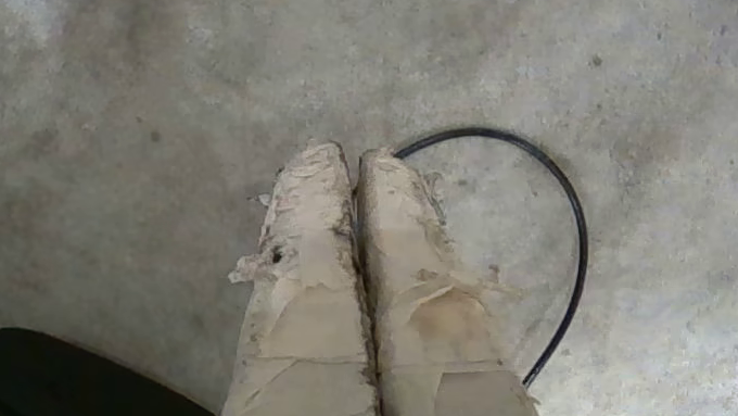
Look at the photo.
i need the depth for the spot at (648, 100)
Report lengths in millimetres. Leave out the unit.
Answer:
484
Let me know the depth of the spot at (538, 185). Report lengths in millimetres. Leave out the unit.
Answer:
499
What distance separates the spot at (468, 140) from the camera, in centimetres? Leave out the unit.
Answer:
48.6
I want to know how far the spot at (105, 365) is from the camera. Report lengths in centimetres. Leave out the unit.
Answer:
52.4
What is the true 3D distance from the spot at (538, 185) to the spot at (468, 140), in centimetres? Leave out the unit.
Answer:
6.0
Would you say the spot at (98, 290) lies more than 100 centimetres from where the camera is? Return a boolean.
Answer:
false
